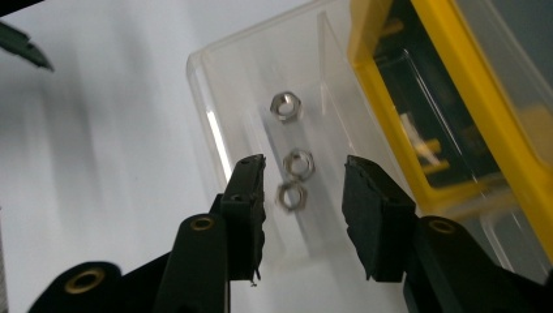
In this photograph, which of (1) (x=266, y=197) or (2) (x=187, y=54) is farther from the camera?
(2) (x=187, y=54)

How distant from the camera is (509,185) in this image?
0.11m

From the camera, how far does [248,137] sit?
0.24 metres

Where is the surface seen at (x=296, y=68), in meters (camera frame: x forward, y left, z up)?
(0.206, -0.016, 0.065)

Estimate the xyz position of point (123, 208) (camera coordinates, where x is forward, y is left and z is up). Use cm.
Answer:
(23.9, 12.9, -4.3)

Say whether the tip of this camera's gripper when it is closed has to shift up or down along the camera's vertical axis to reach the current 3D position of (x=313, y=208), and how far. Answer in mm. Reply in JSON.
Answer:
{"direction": "down", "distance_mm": 31}

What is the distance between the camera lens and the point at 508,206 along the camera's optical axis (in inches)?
4.25

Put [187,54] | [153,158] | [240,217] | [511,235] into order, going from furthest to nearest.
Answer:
[187,54] > [153,158] > [511,235] > [240,217]

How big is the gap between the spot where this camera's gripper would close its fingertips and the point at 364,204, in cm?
3.2

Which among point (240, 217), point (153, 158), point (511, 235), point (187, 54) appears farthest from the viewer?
point (187, 54)

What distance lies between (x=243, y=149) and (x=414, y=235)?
0.18m

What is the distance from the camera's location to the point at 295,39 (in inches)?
6.87

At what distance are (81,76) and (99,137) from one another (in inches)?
2.82

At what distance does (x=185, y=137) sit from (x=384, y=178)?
19.6 centimetres

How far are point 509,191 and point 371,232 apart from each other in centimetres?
6.6

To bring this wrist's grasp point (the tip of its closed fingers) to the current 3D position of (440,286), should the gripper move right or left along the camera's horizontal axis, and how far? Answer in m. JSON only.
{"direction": "right", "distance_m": 0.024}

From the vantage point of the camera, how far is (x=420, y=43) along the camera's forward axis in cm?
19.8

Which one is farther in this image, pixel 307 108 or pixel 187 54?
pixel 187 54

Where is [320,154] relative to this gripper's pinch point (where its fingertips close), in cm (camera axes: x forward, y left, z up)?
(11.5, -2.7, 1.0)

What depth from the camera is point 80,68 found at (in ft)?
0.92

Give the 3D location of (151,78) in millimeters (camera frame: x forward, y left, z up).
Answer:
(266, 116, 74)

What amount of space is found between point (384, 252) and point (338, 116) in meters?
0.17

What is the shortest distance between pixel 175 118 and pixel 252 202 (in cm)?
20.0

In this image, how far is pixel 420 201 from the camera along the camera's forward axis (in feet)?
0.62

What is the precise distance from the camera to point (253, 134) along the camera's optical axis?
0.24m

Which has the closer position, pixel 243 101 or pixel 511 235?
pixel 511 235

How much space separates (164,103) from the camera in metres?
0.26
